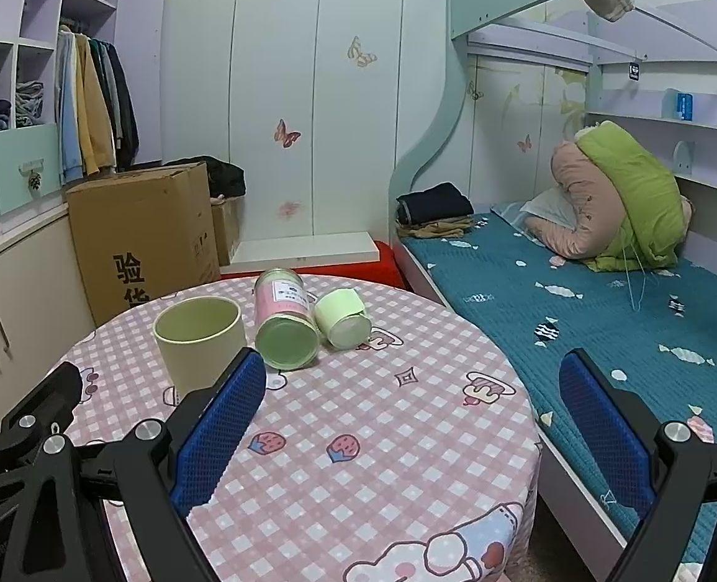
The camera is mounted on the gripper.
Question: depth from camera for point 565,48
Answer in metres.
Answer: 1.543 m

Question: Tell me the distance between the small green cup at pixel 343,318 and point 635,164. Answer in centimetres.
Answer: 142.3 cm

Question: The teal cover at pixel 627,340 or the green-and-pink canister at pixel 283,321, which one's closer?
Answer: the green-and-pink canister

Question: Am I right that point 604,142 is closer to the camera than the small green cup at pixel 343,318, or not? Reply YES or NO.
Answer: NO

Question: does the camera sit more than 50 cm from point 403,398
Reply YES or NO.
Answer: NO

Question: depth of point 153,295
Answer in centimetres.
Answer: 112.9 cm

